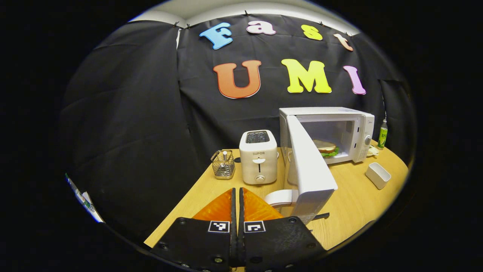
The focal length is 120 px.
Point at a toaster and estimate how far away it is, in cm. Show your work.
Location: (259, 154)
Opposite edges: (240, 159), (277, 154)
Span in pixels = sqrt((277 - 240)^2 + (159 - 154)^2) = 37 px
Physical span ≈ 11.6 cm
Depth = focal length * physical span / span in pixels = 120 * 11.6 / 37 = 37.6 cm
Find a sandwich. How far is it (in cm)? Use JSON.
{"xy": [327, 148], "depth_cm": 38.9}
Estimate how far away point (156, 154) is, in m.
0.552
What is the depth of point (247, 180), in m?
0.387
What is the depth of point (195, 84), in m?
0.676
